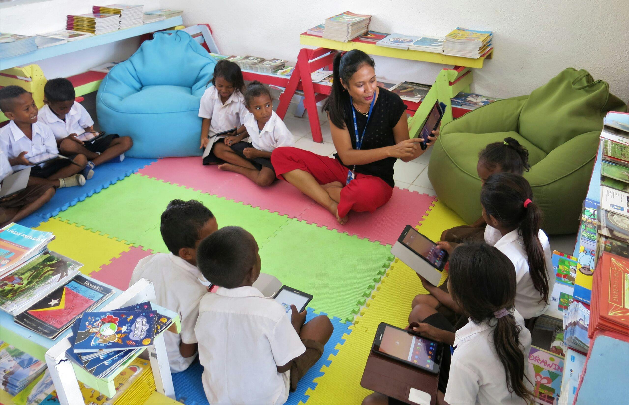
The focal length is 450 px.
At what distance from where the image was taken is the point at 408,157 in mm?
2439

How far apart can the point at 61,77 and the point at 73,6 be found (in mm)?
594

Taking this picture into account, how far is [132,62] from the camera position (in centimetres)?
368

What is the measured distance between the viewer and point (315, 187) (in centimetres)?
277

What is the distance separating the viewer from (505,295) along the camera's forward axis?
123 centimetres

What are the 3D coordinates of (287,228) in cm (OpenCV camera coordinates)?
(-16, 15, 263)

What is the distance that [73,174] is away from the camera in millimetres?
3049

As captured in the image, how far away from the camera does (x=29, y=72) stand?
302cm

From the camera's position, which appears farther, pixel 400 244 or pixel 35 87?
pixel 35 87

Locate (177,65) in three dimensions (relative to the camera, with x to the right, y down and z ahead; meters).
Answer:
(-1.13, -1.13, 3.74)

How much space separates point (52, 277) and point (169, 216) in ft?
1.51

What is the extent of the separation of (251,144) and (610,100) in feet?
7.26

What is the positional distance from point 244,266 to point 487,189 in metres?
0.91

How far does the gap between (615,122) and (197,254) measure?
6.29ft

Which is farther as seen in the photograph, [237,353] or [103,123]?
[103,123]

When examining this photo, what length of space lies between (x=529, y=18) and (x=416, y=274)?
200 cm

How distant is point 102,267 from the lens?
235 cm

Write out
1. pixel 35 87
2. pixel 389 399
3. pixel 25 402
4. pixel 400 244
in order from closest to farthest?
pixel 25 402 < pixel 389 399 < pixel 400 244 < pixel 35 87

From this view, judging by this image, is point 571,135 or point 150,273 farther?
point 571,135

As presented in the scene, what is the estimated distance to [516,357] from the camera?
1.23 meters

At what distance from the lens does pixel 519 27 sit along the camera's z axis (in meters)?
3.08

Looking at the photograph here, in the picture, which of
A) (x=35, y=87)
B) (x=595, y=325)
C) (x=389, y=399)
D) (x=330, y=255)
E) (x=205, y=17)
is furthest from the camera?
(x=205, y=17)

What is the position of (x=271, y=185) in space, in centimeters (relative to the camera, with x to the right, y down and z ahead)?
(-29, -12, 308)
